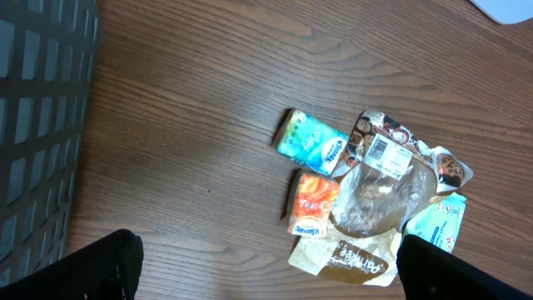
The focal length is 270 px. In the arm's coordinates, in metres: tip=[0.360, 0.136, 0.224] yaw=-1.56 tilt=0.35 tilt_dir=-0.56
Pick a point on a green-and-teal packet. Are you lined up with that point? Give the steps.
Green-and-teal packet: pixel (310, 142)
Where the gripper would land: (229, 147)
Error right in the picture ≈ 0.089 m
Error up in the picture ≈ 0.009 m
Picture right, in the arm's axes = (cos(yaw), sin(yaw)) = (cos(-1.56), sin(-1.56)) = (0.011, -1.000)
Picture up, in the arm's axes = (-sin(yaw), cos(yaw)) = (1.000, 0.011)
Move = error right × picture right + error up × picture up = 0.089 × (0.011, -1.000) + 0.009 × (1.000, 0.011) = (0.010, -0.089) m
New position = tip + move = (0.360, 0.136) + (0.010, -0.089) = (0.370, 0.047) m
Distance to move = √(0.010² + (-0.089)²) = 0.090 m
Lined up (within 0.02 m)? 0.090 ≥ 0.02, so no
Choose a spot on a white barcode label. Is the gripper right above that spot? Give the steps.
White barcode label: pixel (387, 157)
Where the gripper would land: (229, 147)
Error right in the picture ≈ 0.187 m
Error up in the picture ≈ -0.011 m
Picture right, in the arm's axes = (cos(yaw), sin(yaw)) = (cos(-1.56), sin(-1.56)) = (0.011, -1.000)
Picture up, in the arm's axes = (-sin(yaw), cos(yaw)) = (1.000, 0.011)
Move = error right × picture right + error up × picture up = 0.187 × (0.011, -1.000) + (-0.011) × (1.000, 0.011) = (-0.009, -0.187) m
New position = tip + move = (0.360, 0.136) + (-0.009, -0.187) = (0.351, -0.051) m
Distance to move = √((-0.009)² + (-0.187)²) = 0.187 m
Lined up (within 0.02 m)? 0.187 ≥ 0.02, so no
